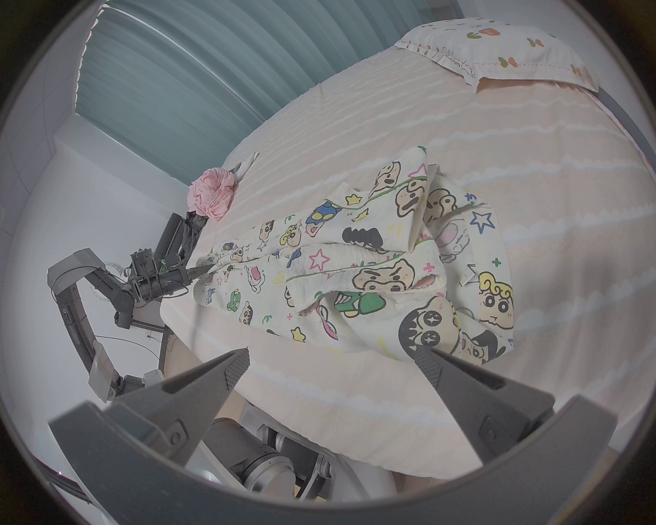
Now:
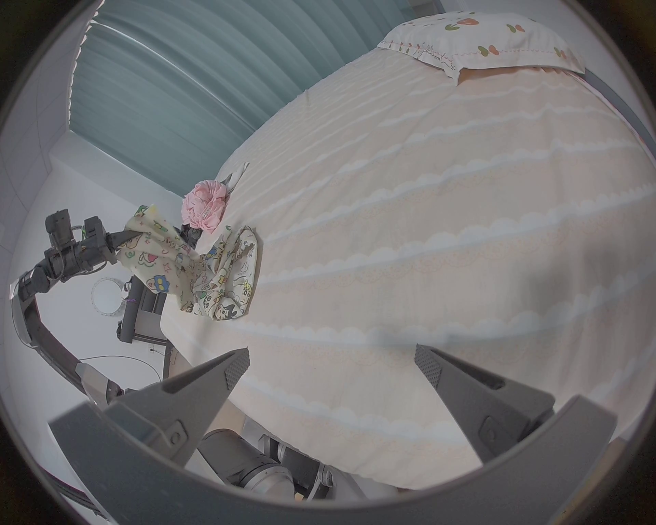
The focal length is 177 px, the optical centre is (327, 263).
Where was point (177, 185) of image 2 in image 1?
[183, 172]
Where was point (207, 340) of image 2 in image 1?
[213, 328]
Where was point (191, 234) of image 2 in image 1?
[197, 221]
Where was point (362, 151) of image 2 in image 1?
[382, 149]
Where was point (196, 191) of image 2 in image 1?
[204, 178]
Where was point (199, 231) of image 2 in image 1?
[205, 218]
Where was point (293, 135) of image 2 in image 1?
[307, 127]
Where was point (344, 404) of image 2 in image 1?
[361, 392]
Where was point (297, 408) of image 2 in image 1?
[310, 397]
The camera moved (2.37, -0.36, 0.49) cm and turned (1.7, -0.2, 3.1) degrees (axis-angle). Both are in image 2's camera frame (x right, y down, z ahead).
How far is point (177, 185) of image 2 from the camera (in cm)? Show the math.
Match in image 1: (183, 172)
Lens distortion: too large to triangulate
Depth by eye ≈ 182.9 cm
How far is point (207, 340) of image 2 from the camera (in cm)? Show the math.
Match in image 1: (213, 328)
Lens distortion: too large to triangulate
Depth by eye ≈ 32.6 cm
